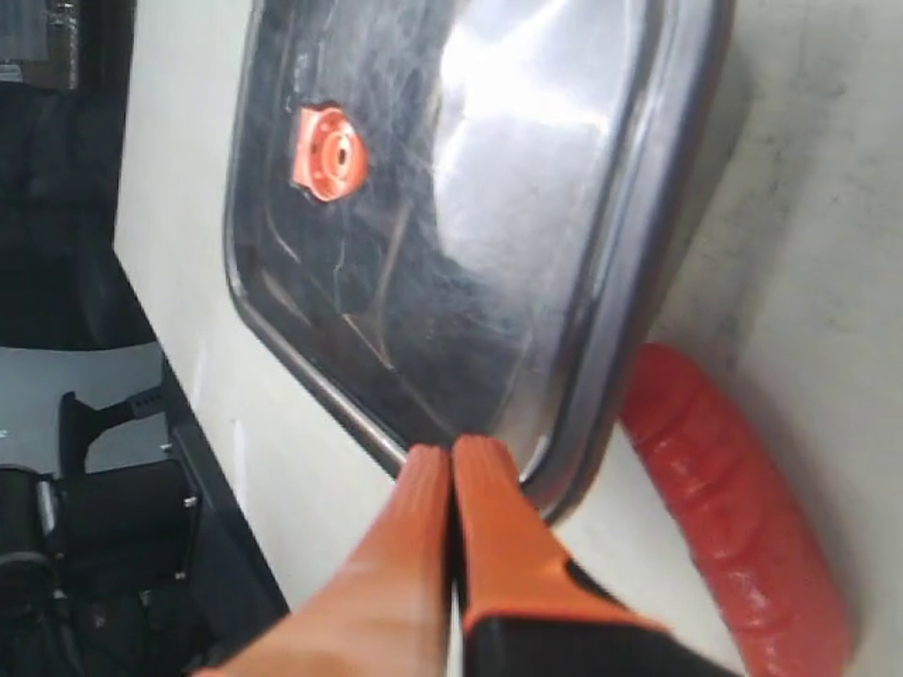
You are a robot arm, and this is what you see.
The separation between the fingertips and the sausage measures 0.081m.
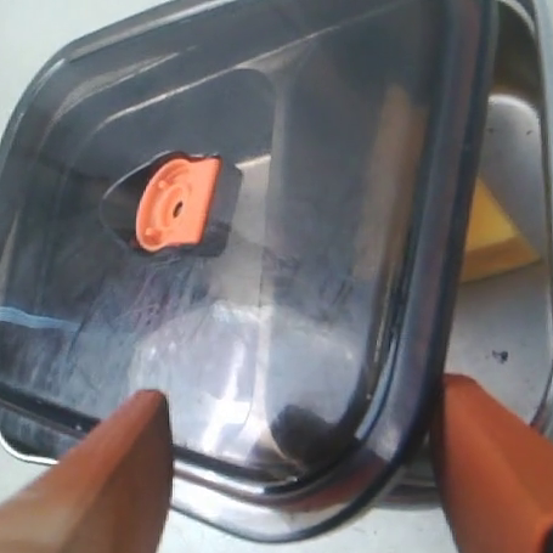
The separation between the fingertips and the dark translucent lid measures 0.068m.
